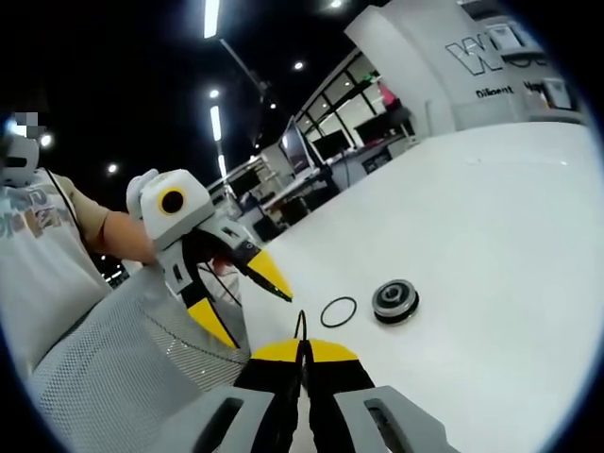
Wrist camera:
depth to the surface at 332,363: 7.4 centimeters
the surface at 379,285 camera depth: 21.0 centimeters
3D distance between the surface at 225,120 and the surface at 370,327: 375.9 centimeters
